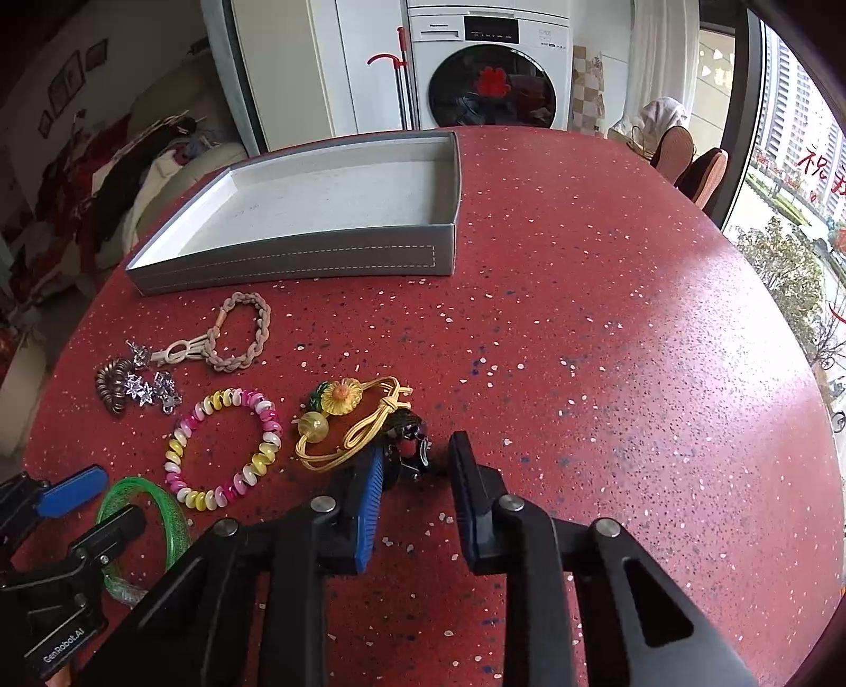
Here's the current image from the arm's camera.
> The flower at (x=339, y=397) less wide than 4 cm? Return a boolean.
true
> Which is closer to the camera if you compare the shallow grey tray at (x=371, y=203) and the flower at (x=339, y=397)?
the flower
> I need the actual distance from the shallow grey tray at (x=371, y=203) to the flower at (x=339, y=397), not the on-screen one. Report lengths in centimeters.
18.8 cm
